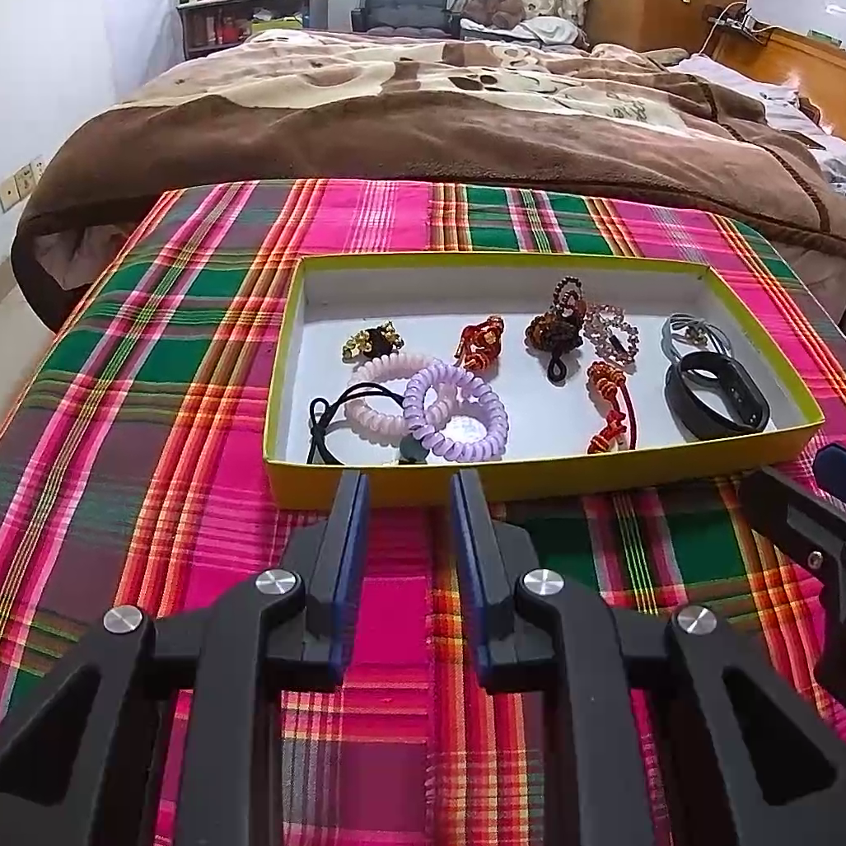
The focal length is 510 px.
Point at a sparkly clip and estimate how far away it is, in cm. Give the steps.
Location: (380, 340)
Endpoints: (341, 353), (397, 334)
Apparent size = sqrt((397 - 341)^2 + (353 - 334)^2) = 59 px
Actual size ≈ 3.2 cm
Depth = focal length * actual size / apparent size = 510 * 3.2 / 59 = 27.7 cm
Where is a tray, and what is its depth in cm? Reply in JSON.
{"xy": [431, 296], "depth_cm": 31.1}
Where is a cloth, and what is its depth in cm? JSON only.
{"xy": [120, 485], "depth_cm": 20.3}
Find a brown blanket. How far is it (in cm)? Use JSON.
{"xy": [289, 102], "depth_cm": 79.5}
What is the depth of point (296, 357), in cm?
26.7
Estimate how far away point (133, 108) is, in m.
0.733
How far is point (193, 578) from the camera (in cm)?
17.5
